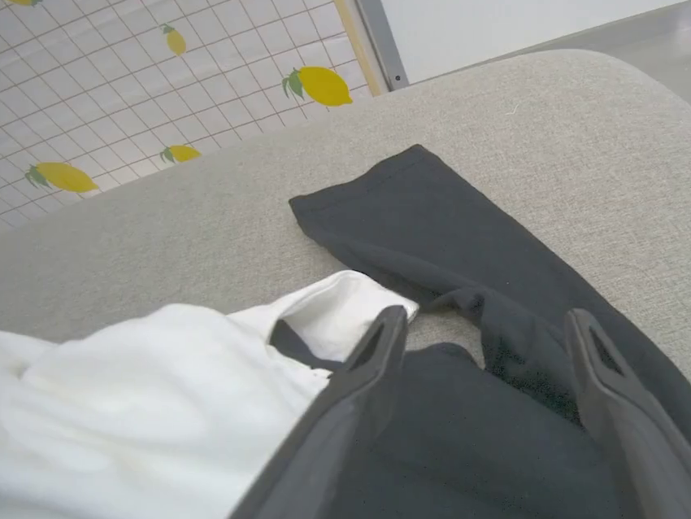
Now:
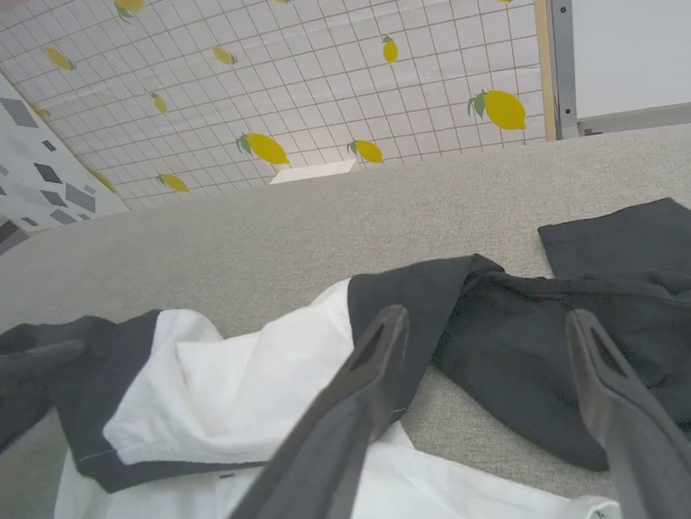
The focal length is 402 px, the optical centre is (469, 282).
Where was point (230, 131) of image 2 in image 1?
[14, 166]
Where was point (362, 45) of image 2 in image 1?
[141, 39]
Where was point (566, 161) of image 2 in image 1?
[340, 127]
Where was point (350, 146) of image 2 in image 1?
[164, 154]
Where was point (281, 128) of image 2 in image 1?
[76, 151]
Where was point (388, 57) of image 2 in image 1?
[176, 48]
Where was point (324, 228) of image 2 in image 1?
[80, 253]
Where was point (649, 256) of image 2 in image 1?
[396, 206]
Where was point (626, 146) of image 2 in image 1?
[398, 101]
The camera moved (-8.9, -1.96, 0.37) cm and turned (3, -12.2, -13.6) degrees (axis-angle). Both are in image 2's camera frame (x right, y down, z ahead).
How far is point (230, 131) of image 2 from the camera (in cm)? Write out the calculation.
Same point in image 1: (14, 166)
Lens distortion: too large to triangulate
Depth by eye ≈ 91.8 cm
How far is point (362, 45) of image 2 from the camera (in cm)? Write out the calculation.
Same point in image 1: (141, 39)
Lens distortion: too large to triangulate
Depth by eye ≈ 74.9 cm
